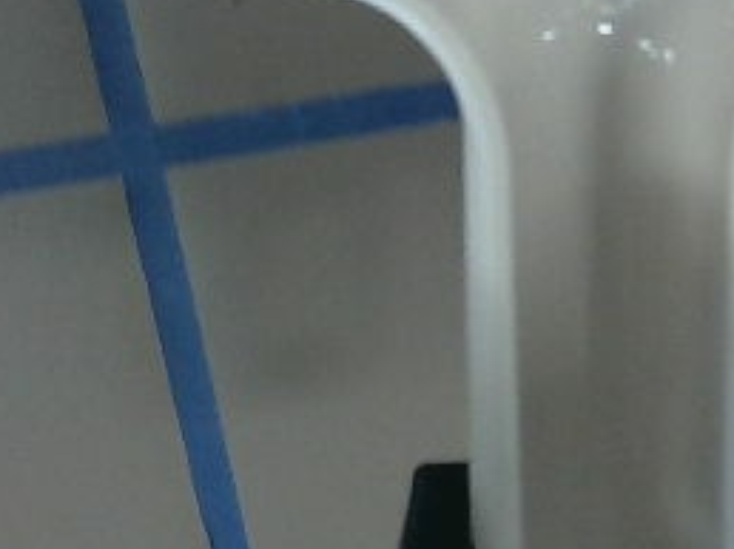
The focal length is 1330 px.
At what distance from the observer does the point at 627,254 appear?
14.1 cm

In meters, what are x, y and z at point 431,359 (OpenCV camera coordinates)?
(0.015, 0.020, 0.316)

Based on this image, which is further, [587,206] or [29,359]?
[29,359]

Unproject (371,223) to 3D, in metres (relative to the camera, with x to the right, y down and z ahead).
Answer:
(0.001, -0.012, 0.309)

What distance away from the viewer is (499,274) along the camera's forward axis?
13.8 cm

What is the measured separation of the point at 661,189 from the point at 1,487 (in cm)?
22.9

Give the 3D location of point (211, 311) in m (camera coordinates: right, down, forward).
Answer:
(-0.036, 0.008, 0.316)

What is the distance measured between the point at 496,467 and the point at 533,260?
0.022 meters

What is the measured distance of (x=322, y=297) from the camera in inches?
12.36

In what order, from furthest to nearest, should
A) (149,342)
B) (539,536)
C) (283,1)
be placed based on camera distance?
(149,342), (283,1), (539,536)

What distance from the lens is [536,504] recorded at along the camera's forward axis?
0.456 ft

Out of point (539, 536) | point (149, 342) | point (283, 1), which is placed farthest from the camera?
point (149, 342)

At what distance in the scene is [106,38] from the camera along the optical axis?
0.301m

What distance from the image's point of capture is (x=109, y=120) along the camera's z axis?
1.002 feet

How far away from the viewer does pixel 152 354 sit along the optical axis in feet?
1.046

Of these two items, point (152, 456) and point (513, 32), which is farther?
point (152, 456)

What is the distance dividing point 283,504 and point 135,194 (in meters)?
0.082

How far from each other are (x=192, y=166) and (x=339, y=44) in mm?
44

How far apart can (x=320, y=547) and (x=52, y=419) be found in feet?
0.230

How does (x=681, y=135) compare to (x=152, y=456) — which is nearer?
(x=681, y=135)

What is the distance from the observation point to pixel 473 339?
13.9cm

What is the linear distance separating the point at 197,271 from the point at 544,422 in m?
0.184

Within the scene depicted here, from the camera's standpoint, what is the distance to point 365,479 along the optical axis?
12.79 inches
